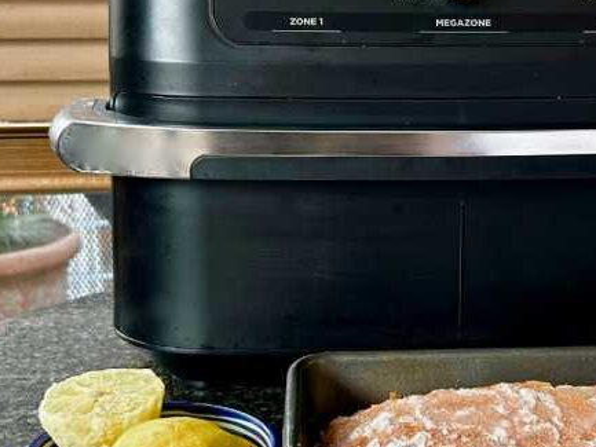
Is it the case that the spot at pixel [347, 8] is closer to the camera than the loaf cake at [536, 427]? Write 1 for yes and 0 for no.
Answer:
0
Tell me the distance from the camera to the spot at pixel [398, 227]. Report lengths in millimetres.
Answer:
1152
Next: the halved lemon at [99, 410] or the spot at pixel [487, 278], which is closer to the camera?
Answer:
halved lemon at [99, 410]
